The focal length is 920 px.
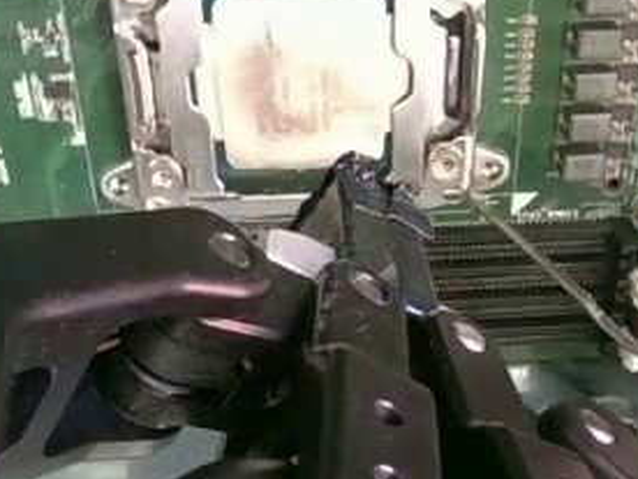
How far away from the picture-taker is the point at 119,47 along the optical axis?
209mm

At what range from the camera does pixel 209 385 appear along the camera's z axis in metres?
0.11

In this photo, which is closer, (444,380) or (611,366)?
(444,380)

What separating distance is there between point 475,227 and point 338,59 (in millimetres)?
62

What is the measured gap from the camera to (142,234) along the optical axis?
4.09 inches

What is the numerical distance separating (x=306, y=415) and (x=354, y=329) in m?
0.02

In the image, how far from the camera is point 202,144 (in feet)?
0.72

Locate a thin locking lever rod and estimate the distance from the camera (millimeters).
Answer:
(567, 285), 247 millimeters

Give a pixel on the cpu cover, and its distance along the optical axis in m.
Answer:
[451, 75], 0.215 m

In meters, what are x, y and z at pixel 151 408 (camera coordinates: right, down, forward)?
(-0.019, 0.020, 0.105)

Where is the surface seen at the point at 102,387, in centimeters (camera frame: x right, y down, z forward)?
(-2.5, 1.7, 10.6)

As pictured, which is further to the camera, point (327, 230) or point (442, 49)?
point (442, 49)

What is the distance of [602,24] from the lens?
212mm

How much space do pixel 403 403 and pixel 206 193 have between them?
0.461ft

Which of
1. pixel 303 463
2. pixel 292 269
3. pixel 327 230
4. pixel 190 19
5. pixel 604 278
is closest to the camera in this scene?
pixel 303 463

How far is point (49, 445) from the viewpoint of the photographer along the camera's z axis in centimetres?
9.5

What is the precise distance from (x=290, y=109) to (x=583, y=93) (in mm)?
69

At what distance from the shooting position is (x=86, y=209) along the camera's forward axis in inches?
9.29

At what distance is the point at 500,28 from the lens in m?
0.22
